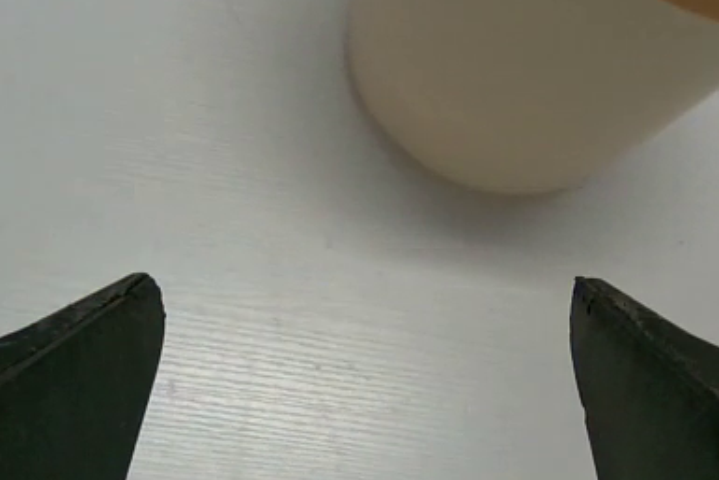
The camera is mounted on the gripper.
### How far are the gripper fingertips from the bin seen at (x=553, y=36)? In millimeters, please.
206 millimeters

